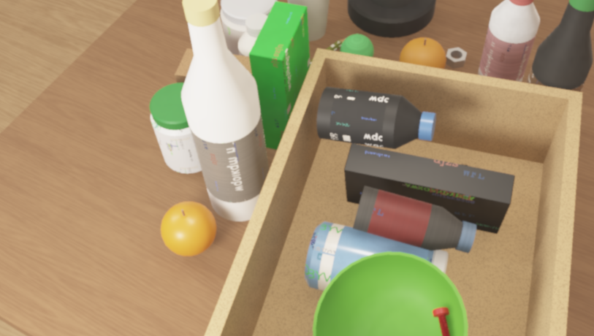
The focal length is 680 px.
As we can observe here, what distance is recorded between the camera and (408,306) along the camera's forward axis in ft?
2.188

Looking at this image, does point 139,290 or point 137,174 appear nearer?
point 139,290

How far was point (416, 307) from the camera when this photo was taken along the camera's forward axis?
0.663 metres

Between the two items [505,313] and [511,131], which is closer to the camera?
[505,313]

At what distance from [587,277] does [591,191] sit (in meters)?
0.118

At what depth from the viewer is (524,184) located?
810 millimetres

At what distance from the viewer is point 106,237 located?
2.626 ft

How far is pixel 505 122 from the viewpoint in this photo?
0.789m

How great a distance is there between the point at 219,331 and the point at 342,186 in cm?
28.6

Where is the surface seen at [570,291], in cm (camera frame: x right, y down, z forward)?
(29.4, 13.3, 72.8)

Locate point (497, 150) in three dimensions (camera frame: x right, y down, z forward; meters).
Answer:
(0.247, -0.021, 0.832)

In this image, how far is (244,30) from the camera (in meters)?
0.884

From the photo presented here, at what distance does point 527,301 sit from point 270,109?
358mm

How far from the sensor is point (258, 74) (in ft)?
2.487

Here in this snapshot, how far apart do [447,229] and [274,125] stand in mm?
264

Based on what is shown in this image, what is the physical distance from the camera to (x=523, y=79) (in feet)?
2.999

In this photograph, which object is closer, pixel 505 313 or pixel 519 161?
pixel 505 313

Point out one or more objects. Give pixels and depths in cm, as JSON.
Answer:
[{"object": "bottle", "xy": [223, 114], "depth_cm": 65.2}, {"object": "box", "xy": [280, 66], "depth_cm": 73.7}]
